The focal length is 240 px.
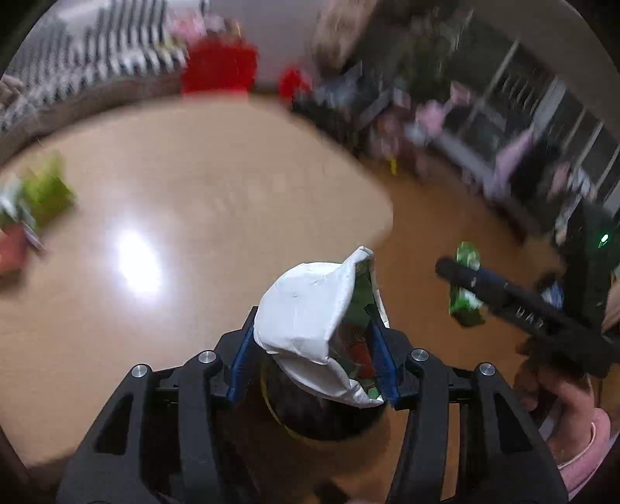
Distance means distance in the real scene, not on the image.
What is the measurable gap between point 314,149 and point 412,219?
1126 mm

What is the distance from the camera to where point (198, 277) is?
7.38 inches

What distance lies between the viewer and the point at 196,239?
21.0 centimetres

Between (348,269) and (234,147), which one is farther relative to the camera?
(234,147)

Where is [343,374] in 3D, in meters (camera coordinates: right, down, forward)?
(0.012, 0.047, 0.082)

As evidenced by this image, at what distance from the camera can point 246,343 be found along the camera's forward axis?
0.087 meters

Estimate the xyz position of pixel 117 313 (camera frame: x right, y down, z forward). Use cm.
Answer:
(-15.4, 5.0, 13.8)

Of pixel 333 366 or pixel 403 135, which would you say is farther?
pixel 403 135

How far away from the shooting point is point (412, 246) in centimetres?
117.7

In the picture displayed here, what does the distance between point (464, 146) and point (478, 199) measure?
77.1 centimetres

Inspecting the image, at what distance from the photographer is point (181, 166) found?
10.56 inches

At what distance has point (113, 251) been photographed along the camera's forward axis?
167mm

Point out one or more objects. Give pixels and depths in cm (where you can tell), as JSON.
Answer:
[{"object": "light wooden table", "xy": [213, 186], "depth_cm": 26.3}, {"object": "dark round bin", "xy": [322, 423]}, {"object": "crumpled white wrapper", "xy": [310, 314], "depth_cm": 8.8}]

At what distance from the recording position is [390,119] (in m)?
1.377

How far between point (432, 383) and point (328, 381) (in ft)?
0.137

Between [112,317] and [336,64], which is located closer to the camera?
[112,317]

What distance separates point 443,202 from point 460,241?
46.9 cm

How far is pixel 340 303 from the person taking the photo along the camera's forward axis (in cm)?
8.7
